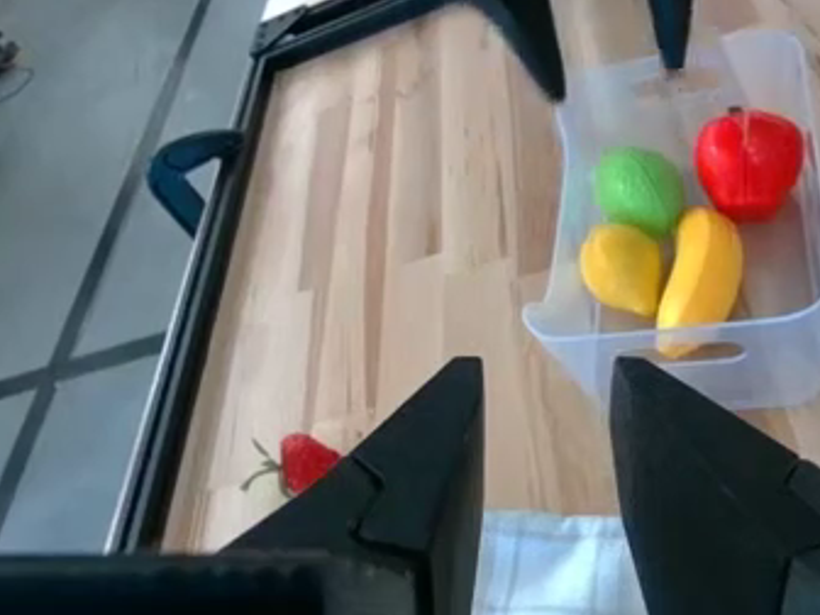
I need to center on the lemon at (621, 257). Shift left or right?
right
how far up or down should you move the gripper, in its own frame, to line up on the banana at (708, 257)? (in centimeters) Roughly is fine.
down: 8
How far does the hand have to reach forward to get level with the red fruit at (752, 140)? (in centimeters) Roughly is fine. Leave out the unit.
31
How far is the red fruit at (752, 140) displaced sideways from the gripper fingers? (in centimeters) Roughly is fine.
right: 13
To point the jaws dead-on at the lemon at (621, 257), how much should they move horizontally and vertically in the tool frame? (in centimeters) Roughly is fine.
right: 6, down: 9
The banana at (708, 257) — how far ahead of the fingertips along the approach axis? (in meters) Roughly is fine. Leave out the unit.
0.28
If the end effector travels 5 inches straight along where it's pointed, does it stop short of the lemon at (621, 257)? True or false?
True.
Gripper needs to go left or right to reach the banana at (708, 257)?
right
